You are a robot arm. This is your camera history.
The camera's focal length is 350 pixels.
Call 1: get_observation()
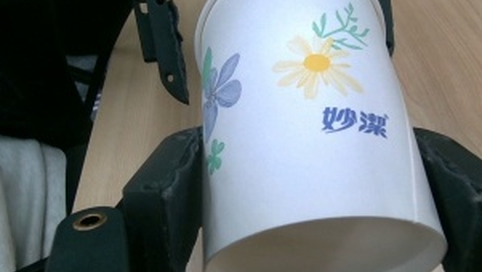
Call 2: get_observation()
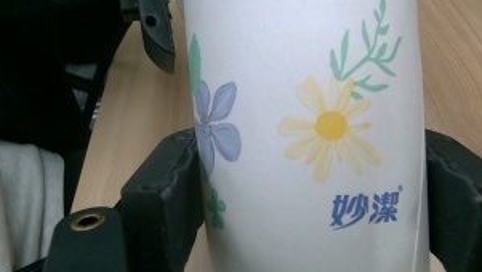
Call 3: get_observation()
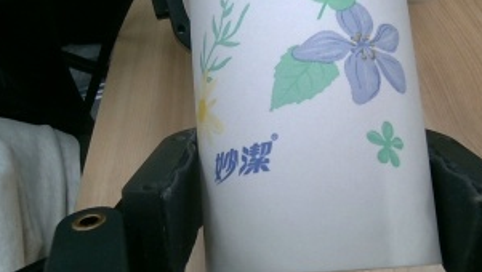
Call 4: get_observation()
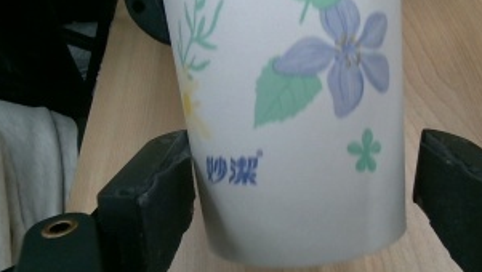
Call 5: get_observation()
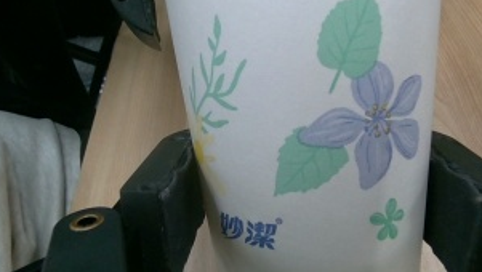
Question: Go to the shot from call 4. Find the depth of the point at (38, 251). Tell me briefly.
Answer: Roughly 63 millimetres from the viewpoint.

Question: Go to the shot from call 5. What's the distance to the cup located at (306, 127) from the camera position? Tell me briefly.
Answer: I'd say 64 millimetres.

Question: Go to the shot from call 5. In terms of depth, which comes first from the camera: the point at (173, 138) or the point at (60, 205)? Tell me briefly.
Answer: The closer one is the point at (173, 138).

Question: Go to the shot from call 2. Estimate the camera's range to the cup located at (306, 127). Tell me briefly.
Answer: It's about 68 millimetres away.

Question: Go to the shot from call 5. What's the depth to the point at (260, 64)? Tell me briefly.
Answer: The depth is 62 millimetres.

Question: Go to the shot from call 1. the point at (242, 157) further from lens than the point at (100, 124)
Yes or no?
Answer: No.

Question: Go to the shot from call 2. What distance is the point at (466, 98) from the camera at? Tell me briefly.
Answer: It's about 234 millimetres away.

